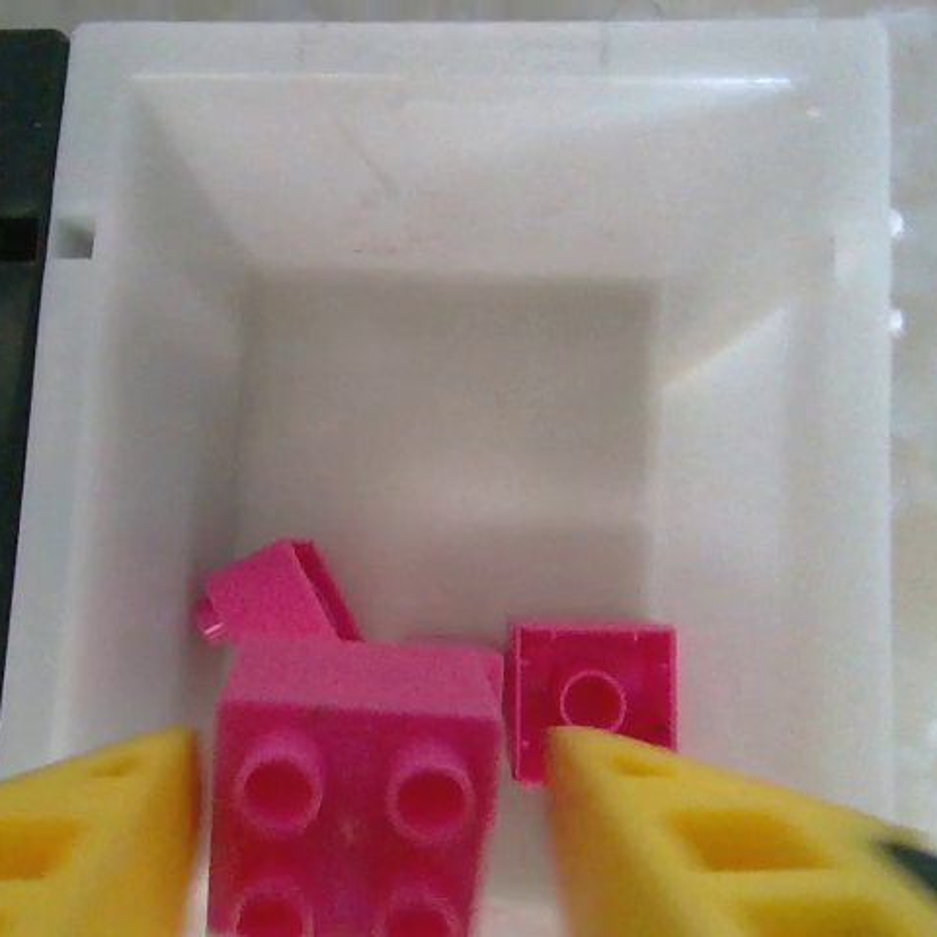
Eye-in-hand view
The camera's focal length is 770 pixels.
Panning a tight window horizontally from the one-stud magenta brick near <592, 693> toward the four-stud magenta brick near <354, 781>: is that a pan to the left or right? left
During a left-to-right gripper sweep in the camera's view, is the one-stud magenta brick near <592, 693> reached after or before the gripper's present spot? after
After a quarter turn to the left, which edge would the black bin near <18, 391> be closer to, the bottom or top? bottom
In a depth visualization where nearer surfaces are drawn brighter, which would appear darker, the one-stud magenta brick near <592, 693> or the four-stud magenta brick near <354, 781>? the one-stud magenta brick
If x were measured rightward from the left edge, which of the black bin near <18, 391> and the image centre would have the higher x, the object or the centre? the centre
